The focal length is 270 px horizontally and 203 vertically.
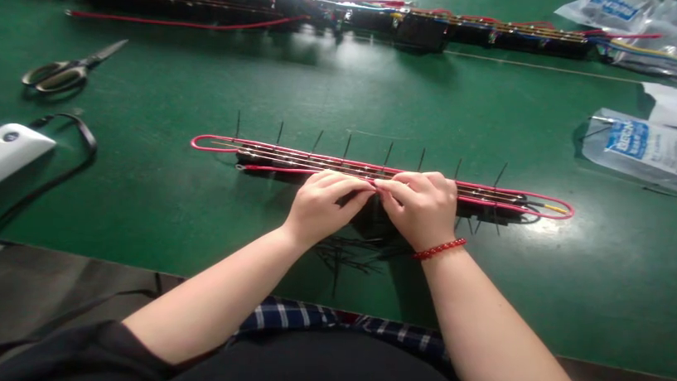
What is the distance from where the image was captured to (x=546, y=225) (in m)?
0.355

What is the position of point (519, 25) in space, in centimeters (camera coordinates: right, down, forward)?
(34.3, -41.5, 45.0)

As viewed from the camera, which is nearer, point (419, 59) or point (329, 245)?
point (329, 245)

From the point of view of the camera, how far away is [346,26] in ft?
1.706

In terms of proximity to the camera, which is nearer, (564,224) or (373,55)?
(564,224)

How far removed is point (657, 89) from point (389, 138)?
523 mm

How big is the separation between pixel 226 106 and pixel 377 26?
1.222 feet

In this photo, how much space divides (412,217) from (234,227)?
243 mm

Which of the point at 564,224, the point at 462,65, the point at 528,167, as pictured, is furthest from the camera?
the point at 462,65

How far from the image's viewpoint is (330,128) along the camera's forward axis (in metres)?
0.429

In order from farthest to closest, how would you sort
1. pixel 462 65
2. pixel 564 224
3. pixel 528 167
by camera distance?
pixel 462 65
pixel 528 167
pixel 564 224

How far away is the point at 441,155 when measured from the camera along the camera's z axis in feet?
1.316

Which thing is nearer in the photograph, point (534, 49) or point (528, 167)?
point (528, 167)

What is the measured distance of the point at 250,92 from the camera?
46.4 centimetres

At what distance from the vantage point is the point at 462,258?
292 millimetres

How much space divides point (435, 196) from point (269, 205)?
9.04 inches

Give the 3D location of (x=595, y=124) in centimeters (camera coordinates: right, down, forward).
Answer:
(44.0, -15.0, 41.1)

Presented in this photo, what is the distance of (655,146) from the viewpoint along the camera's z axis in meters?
0.359

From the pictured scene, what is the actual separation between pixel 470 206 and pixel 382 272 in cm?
17.1

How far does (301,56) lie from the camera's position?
495mm

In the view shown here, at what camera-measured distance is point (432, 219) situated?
29.5cm

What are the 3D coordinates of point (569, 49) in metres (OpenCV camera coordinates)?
(0.455, -0.368, 0.464)

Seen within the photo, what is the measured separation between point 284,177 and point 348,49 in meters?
0.371
